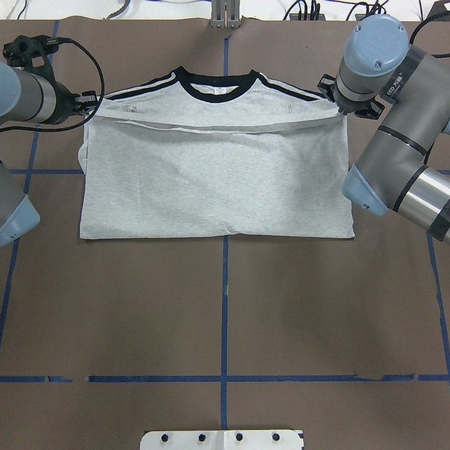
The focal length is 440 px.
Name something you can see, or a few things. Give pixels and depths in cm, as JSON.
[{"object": "aluminium frame post", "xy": [225, 14], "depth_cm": 99.1}]
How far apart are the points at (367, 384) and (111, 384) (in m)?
0.442
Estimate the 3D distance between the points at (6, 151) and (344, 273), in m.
0.731
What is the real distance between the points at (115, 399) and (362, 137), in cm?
70.3
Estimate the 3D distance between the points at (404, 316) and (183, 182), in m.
0.494
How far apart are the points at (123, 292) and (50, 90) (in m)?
0.368
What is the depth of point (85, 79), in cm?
97.7
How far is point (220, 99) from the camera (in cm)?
95.3
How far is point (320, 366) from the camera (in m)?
0.765
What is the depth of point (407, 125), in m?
0.587
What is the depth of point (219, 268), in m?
0.825
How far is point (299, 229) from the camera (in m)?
0.838
